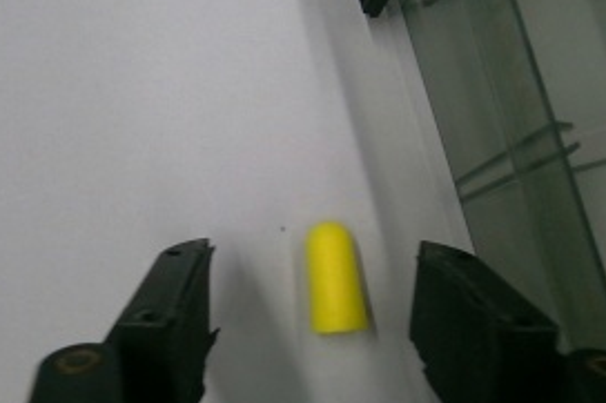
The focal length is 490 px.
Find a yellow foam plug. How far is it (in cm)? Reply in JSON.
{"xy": [339, 308], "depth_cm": 10.2}
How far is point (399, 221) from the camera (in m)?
0.114
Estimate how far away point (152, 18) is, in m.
0.120
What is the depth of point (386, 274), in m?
0.113
